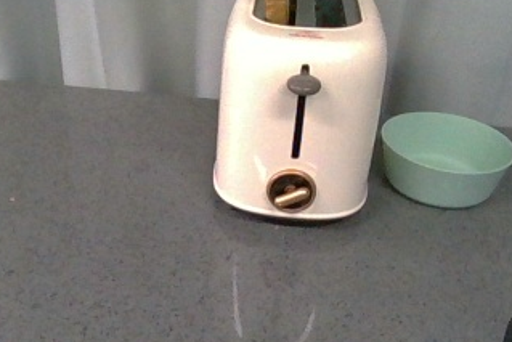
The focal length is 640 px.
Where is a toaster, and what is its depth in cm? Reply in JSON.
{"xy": [304, 79], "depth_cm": 45.6}
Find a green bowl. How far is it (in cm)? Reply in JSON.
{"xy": [461, 175], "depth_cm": 54.8}
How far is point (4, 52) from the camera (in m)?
0.798
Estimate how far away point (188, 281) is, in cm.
48.7
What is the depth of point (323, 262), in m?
0.508
